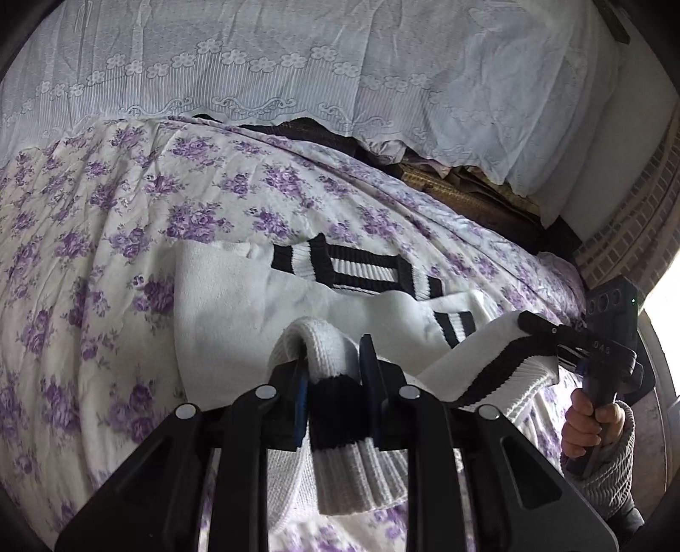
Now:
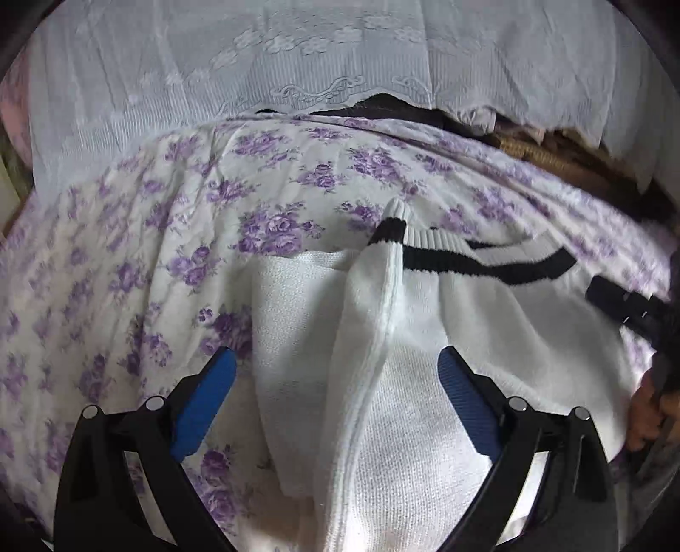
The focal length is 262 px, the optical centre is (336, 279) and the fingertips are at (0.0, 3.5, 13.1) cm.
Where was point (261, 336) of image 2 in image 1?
[182, 297]
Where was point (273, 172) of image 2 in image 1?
[200, 174]
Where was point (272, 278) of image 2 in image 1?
[192, 256]
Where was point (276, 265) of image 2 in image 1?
[195, 247]
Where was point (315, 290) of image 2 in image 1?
[223, 269]
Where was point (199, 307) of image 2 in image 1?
[134, 274]
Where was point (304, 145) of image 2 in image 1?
[229, 156]
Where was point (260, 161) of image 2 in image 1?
[191, 163]
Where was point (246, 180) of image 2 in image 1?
[178, 178]
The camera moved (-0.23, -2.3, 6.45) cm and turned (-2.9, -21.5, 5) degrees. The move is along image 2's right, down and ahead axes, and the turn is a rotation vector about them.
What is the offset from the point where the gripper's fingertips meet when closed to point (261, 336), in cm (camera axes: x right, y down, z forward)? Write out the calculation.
Match in image 1: (182, 297)
Lens distortion: large, but it mostly cancels out here
Corrected for the turn = (182, 297) rotated by (2.9, 21.5, -5) degrees = (296, 290)
Disparity in y = 290 − 336 = -46 px
Pixels from centre = 290 − 279 = 11 px
Depth = (focal length × move down − pixels from centre × move ahead) / disparity = (262 × (-2.3) − 11 × 6.45) / (-46) = (-602.6 − 70.95) / (-46) = -673.55 / (-46) = 14.6 cm
Right of the camera ≈ -4.4 cm
Down from the camera ≈ 3.3 cm
From the fingertips = (right, down, depth) − fingertips = (-4.4, 3.3, 14.6) − (0.0, 3.5, 13.1) = (-4.4, -0.2, 1.5) cm
Would closing now pinch that exact spot? no
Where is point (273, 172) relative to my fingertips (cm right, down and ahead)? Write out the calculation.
Match in image 1: (200, 174)
Lens distortion: too large to triangulate
Depth ≈ 26.8 cm
Right of the camera ≈ -7.1 cm
Down from the camera ≈ -12.0 cm
From the fingertips = (right, down, depth) − fingertips = (-7.1, -12.0, 26.8) − (0.0, 3.5, 13.1) = (-7.1, -15.5, 13.7) cm
Would closing now pinch that exact spot? no
